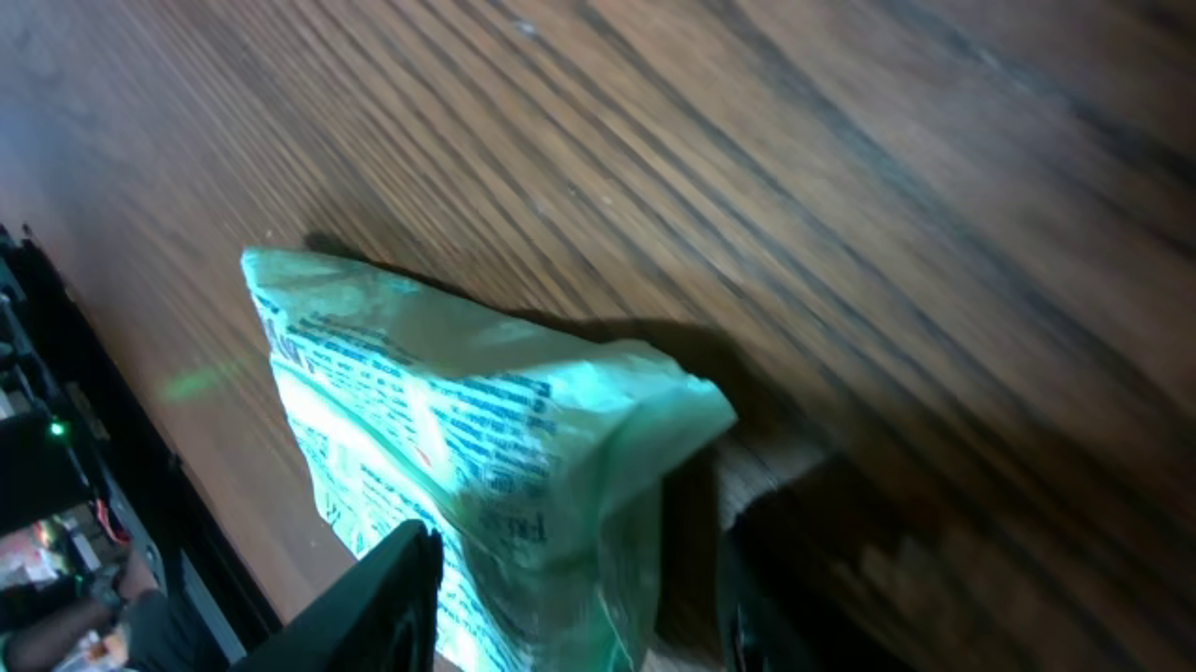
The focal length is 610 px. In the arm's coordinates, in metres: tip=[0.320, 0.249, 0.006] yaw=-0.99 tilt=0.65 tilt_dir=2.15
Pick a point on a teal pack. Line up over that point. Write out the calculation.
Teal pack: pixel (496, 428)
Spot straight below the gripper: (591, 555)
Gap right in the picture: about -0.010 m
Gap up in the picture: about 0.023 m
Picture right, in the arm's axes = (cos(yaw), sin(yaw)) = (cos(-0.99), sin(-0.99)) = (0.549, -0.836)
Picture up, in the arm's axes = (-sin(yaw), cos(yaw)) = (0.836, 0.549)
Move = gap right * picture right + gap up * picture up = -0.010 * (0.549, -0.836) + 0.023 * (0.836, 0.549) = (0.014, 0.021) m
Goal = tip + move = (0.320, 0.249) + (0.014, 0.021) = (0.334, 0.270) m
Length of the move = sqrt(0.014^2 + 0.021^2) = 0.025 m
Lined up before the move (within 0.02 m)? 0.025 >= 0.02, so no
